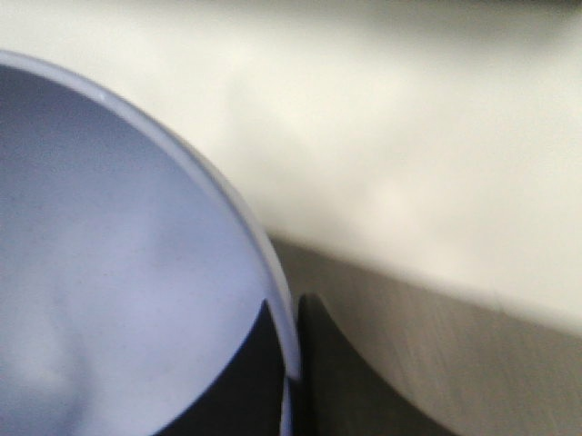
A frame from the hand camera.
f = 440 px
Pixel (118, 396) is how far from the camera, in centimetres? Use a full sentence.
The distance from the camera to pixel (118, 396) is 14.5 centimetres.
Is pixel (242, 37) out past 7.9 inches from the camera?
Yes.
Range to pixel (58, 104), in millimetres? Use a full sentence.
Relative to the camera, pixel (58, 104) sits at a depth of 115 millimetres.
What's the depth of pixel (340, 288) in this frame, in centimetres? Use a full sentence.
Pixel (340, 288) lies at roughly 43.8 centimetres from the camera.
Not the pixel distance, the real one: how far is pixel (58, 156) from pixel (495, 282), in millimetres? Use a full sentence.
The real-world distance between pixel (58, 156) and pixel (495, 282) is approximately 403 millimetres.
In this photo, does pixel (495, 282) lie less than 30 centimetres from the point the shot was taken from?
No.
